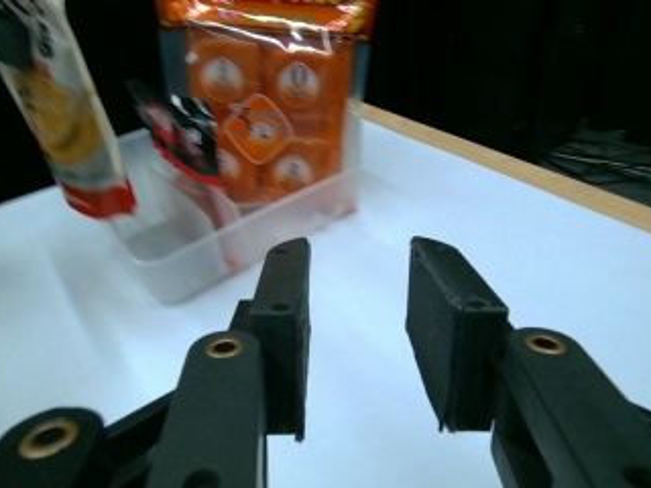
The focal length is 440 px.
1. distance from camera to the point at (228, 346)? Tell me briefly.
That's 70 mm.
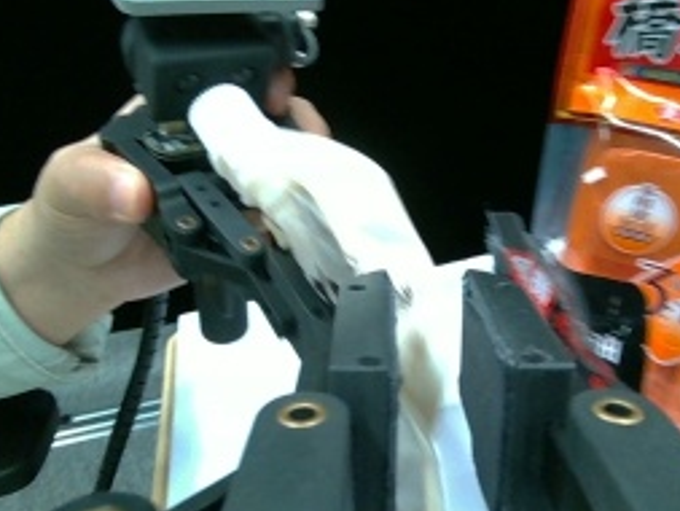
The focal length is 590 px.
2. distance from camera to the point at (662, 47)? Tell me briefly.
That's 276 mm.
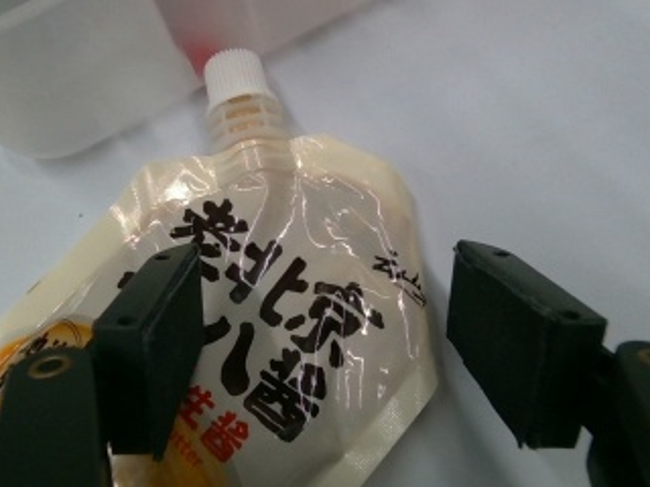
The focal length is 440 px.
3. distance from camera to the point at (98, 116)? Tell me briefly.
That's 120 mm.
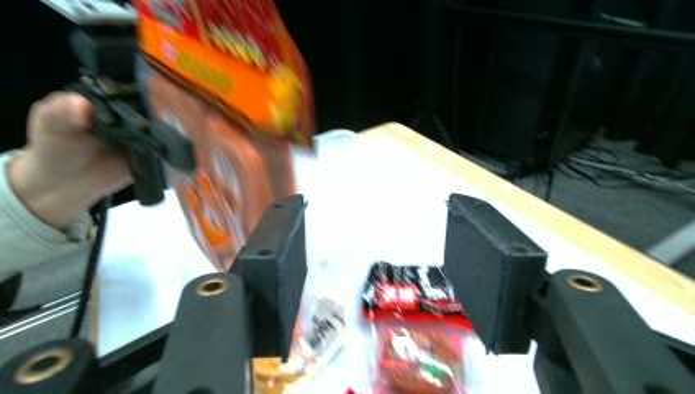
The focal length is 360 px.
4. distance from camera to the point at (379, 206)? Tell me briefly.
That's 513 mm.
